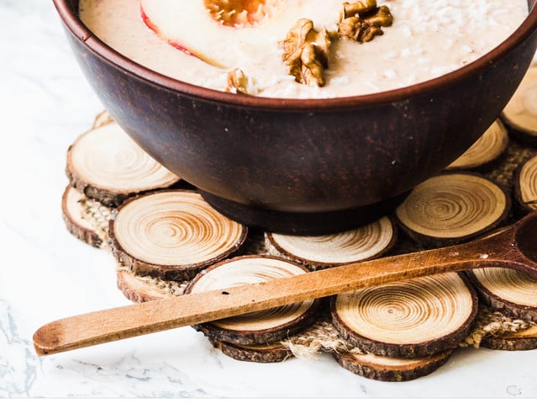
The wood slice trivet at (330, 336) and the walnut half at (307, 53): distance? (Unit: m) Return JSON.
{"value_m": 0.08}

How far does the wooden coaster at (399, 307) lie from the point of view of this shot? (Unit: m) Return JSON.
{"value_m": 0.51}

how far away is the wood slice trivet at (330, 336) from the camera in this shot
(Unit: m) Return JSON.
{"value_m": 0.50}

